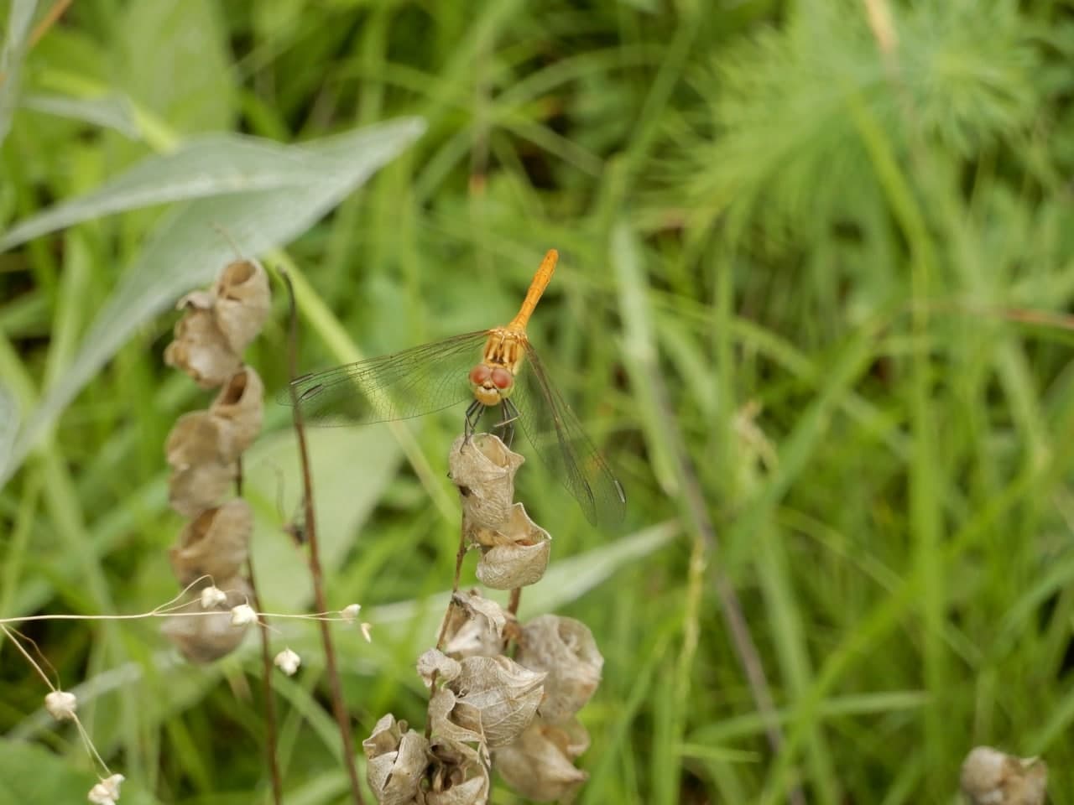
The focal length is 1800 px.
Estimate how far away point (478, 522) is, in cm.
21.4
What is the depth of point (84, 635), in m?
0.36
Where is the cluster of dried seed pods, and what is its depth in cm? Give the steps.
Position in the image: (215, 453)
Opposite edges: (202, 659), (231, 263)
Size in pixels = √((231 − 202)² + (659 − 263)²) = 397 px
Physical size ≈ 5.4 cm
Distance from the camera = focal length × physical size ÷ size in pixels = 1800 × 5.4 ÷ 397 = 24.5 cm
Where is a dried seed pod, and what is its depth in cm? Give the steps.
Position in the image: (562, 663)
Opposite edges: (549, 615), (574, 714)
Size in pixels = √((574 − 549)² + (714 − 615)²) = 102 px
Physical size ≈ 1.3 cm
Distance from the camera = focal length × physical size ÷ size in pixels = 1800 × 1.3 ÷ 102 = 22.9 cm
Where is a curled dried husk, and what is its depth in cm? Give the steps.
Position in the image: (487, 701)
Opposite edges: (430, 721), (544, 679)
Size in pixels = √((544 − 430)² + (721 − 679)²) = 121 px
Physical size ≈ 1.4 cm
Distance from the camera = focal length × physical size ÷ size in pixels = 1800 × 1.4 ÷ 121 = 20.8 cm
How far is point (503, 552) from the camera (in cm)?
21.4
